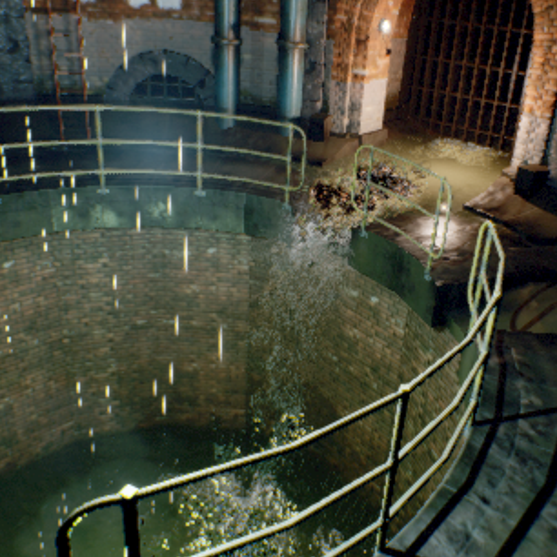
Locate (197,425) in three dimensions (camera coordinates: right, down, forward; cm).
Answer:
(-147, 282, 1203)

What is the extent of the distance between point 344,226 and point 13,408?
6291 mm

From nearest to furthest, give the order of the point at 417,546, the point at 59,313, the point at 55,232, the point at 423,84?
the point at 417,546, the point at 55,232, the point at 59,313, the point at 423,84

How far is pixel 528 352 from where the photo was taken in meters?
5.60

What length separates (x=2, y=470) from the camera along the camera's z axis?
433 inches

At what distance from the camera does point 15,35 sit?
1082 centimetres

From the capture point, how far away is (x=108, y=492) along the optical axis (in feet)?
41.0

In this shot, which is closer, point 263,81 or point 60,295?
point 60,295

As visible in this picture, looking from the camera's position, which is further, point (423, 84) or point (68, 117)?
point (423, 84)

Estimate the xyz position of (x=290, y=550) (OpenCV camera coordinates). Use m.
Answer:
(0.37, 5.64, 12.77)

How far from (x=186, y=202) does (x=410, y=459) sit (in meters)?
5.29

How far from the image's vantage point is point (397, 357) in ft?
29.0

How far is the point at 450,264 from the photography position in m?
7.35

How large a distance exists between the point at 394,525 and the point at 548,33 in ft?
27.2

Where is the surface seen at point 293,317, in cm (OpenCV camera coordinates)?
(35, 65, 1025)

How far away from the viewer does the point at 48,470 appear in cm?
1159

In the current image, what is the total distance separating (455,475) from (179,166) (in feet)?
25.1

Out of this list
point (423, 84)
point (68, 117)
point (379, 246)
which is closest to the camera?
point (379, 246)

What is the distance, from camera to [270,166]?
34.9 ft

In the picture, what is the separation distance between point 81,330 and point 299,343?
12.2 feet

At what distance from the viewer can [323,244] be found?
9.24m

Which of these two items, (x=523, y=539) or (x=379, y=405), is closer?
(x=379, y=405)

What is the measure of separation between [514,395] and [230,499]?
9.14 meters
